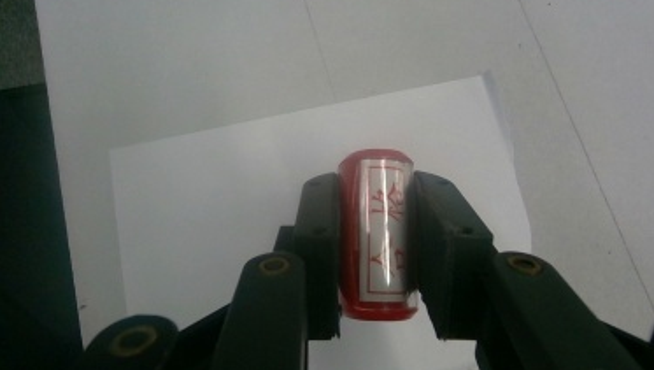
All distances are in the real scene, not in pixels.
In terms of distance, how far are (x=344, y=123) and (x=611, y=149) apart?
108 mm

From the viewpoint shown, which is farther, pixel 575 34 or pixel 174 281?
pixel 575 34

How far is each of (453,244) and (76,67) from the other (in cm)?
15.7

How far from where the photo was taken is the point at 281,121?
14.9cm

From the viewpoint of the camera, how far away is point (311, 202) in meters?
0.09

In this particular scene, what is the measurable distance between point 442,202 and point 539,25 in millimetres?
125

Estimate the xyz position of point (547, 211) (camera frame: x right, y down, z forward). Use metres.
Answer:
(0.085, 0.010, 0.143)

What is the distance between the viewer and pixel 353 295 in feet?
0.29

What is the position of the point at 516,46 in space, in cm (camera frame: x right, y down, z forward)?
(8.1, -5.9, 15.8)

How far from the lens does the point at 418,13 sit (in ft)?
0.53

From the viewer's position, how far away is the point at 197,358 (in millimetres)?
65

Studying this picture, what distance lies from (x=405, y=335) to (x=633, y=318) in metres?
0.09

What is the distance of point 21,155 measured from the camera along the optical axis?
0.23 m

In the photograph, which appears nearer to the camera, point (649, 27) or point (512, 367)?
point (512, 367)

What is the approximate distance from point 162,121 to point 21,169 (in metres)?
0.13

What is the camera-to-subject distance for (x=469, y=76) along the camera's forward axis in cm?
15.5

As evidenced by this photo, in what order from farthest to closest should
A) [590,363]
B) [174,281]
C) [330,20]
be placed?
1. [330,20]
2. [174,281]
3. [590,363]

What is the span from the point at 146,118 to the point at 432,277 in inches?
4.83

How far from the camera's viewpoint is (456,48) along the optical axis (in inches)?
6.20

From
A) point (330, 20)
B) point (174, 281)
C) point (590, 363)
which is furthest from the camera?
point (330, 20)

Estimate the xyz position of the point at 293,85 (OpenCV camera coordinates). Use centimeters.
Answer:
(-1.3, -4.0, 15.2)

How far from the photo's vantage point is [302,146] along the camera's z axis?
0.15 metres

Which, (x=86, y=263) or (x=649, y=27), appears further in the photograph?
(x=649, y=27)
